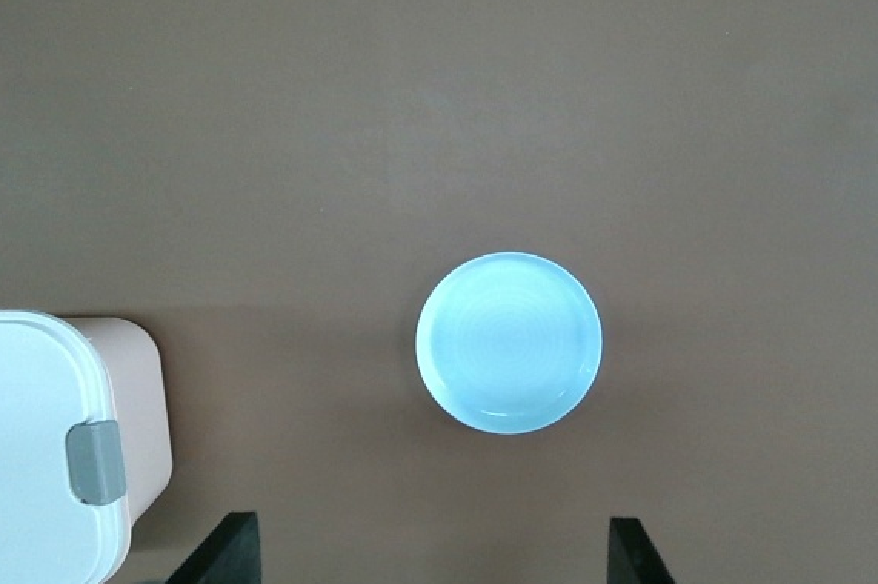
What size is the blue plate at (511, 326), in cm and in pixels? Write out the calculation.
Physical span ~ 18.2 cm
Opposite edges: (443, 408), (573, 279)
Span in pixels = sqrt((573 - 443)**2 + (408 - 279)**2) = 183 px
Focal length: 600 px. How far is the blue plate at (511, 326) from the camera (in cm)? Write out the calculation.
Distance = focal length * physical span / span in pixels = 600 * 18.2 / 183 = 59.7 cm
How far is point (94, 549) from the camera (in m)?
0.471
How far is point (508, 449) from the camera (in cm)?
62.8
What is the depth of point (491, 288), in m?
0.594
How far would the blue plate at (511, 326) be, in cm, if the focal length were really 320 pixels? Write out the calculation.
Distance = focal length * physical span / span in pixels = 320 * 18.2 / 183 = 31.8 cm
